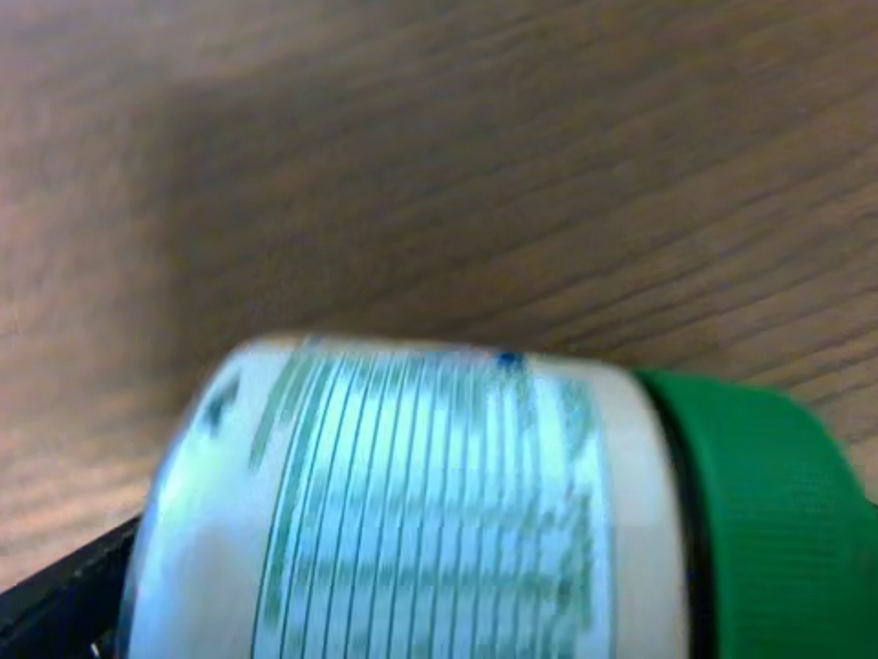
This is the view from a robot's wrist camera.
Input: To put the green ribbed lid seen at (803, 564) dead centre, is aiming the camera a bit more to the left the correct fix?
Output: no
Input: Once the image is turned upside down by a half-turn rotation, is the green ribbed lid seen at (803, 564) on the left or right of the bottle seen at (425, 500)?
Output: left
